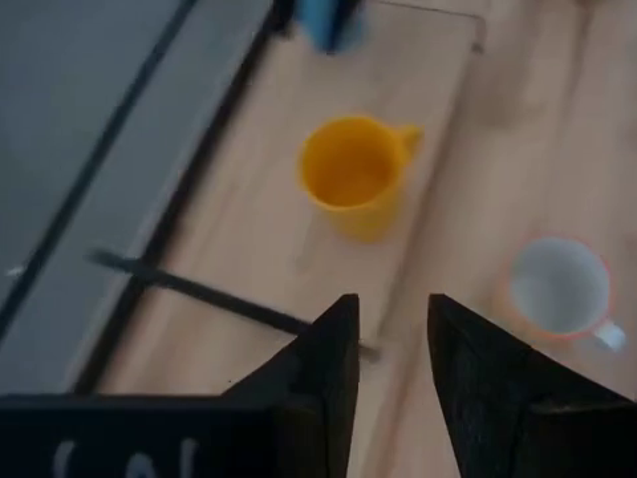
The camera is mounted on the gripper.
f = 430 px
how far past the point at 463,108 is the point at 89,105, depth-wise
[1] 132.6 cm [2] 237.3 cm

1

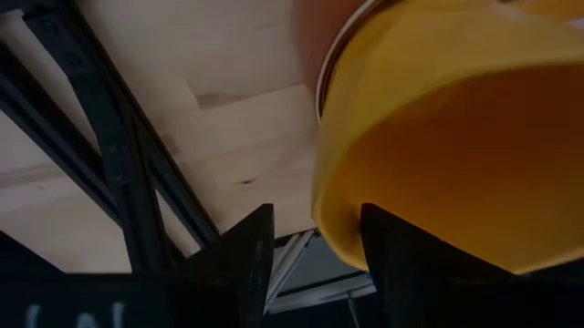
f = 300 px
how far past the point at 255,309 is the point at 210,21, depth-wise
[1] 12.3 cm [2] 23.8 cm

1

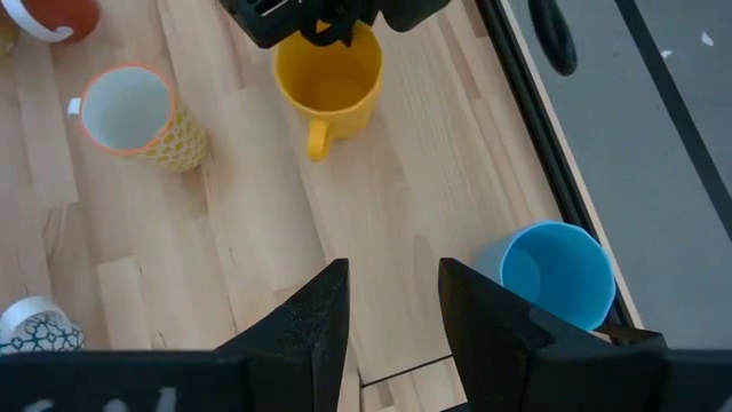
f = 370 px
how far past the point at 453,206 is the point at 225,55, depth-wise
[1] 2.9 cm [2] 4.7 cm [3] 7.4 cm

3

